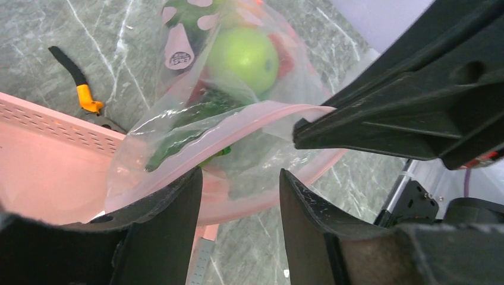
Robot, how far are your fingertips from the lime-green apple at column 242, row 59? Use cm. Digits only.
15.9
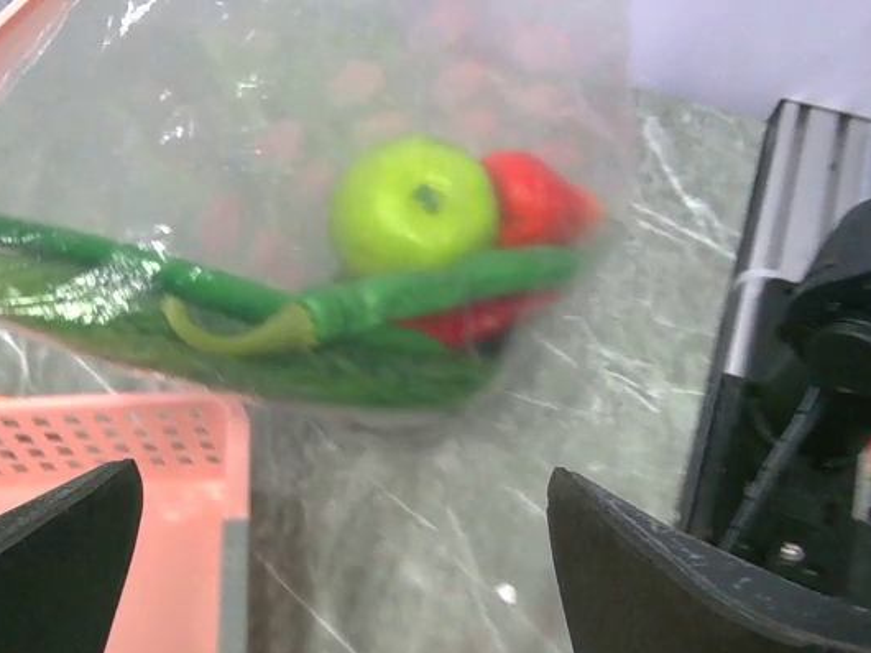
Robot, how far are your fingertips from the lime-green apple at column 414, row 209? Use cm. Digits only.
18.3
